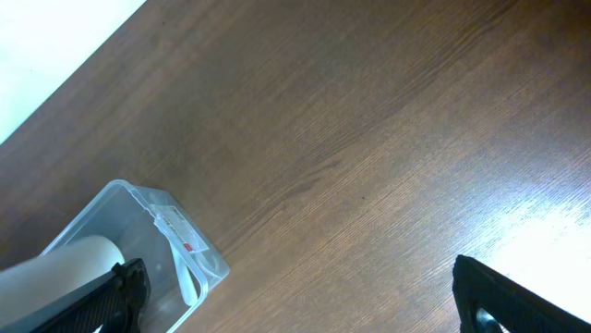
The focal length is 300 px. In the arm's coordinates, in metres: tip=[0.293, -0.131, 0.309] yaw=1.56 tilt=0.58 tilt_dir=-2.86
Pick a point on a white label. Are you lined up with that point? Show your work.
White label: pixel (183, 230)
Going straight down, the gripper lands at: (337, 220)
Offset right in the picture: about -0.193 m
Offset up in the picture: about -0.012 m
Picture right, in the arm's axes = (cos(yaw), sin(yaw)) = (cos(1.56), sin(1.56)) = (0.011, 1.000)
Picture up, in the arm's axes = (-sin(yaw), cos(yaw)) = (-1.000, 0.011)
Move = offset right * picture right + offset up * picture up = -0.193 * (0.011, 1.000) + (-0.012) * (-1.000, 0.011) = (0.010, -0.193) m
Goal = tip + move = (0.293, -0.131) + (0.010, -0.193) = (0.303, -0.324) m
Distance to move = sqrt(0.010^2 + (-0.193)^2) = 0.193 m
Lined up (within 0.02 m)? 0.193 >= 0.02, so no
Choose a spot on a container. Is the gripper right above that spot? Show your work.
Container: pixel (132, 214)
Going straight down, the gripper lands at: (337, 220)
Offset right in the picture: about -0.308 m
Offset up in the picture: about 0.006 m
Picture right, in the arm's axes = (cos(yaw), sin(yaw)) = (cos(1.56), sin(1.56)) = (0.011, 1.000)
Picture up, in the arm's axes = (-sin(yaw), cos(yaw)) = (-1.000, 0.011)
Move = offset right * picture right + offset up * picture up = -0.308 * (0.011, 1.000) + 0.006 * (-1.000, 0.011) = (-0.009, -0.308) m
Goal = tip + move = (0.293, -0.131) + (-0.009, -0.308) = (0.284, -0.439) m
Distance to move = sqrt((-0.009)^2 + (-0.308)^2) = 0.308 m
Lined up (within 0.02 m)? 0.308 >= 0.02, so no
